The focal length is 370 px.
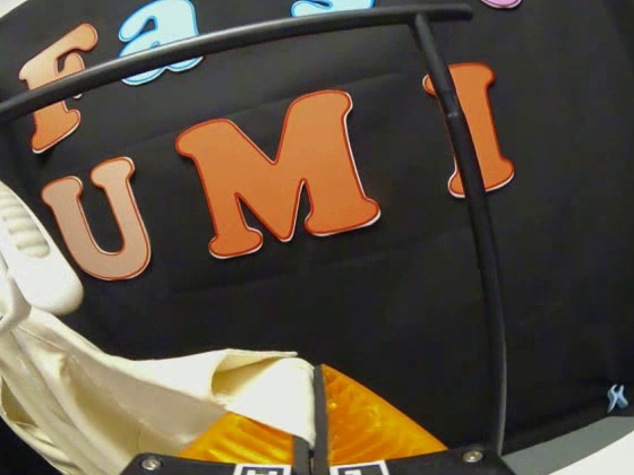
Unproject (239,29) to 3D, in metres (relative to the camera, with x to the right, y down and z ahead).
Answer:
(-0.056, -0.170, 0.217)

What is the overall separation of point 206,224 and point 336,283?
31.9 cm

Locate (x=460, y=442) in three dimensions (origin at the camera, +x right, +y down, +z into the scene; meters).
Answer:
(0.479, 0.797, 0.955)

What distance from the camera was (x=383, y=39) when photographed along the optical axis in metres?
0.655

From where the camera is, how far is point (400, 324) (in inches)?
32.20

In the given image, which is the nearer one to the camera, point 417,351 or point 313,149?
point 313,149

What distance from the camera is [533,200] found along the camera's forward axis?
2.422ft

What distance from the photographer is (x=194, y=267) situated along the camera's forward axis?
30.81 inches

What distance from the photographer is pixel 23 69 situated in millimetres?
681

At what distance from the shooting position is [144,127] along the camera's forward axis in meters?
0.707

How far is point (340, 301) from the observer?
0.802 m

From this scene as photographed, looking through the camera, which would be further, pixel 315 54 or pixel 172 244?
pixel 172 244

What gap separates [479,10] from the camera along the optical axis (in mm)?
624

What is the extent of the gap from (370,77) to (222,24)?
1.216ft

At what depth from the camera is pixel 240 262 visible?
0.779 m

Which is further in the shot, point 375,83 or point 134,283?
point 134,283

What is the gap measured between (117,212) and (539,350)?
1.184m

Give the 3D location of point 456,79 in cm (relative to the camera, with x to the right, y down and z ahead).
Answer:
(31.2, -38.0, 67.5)

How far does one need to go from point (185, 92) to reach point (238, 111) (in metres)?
0.137

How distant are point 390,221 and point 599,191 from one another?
0.595 metres

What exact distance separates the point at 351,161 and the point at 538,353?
2.658 ft
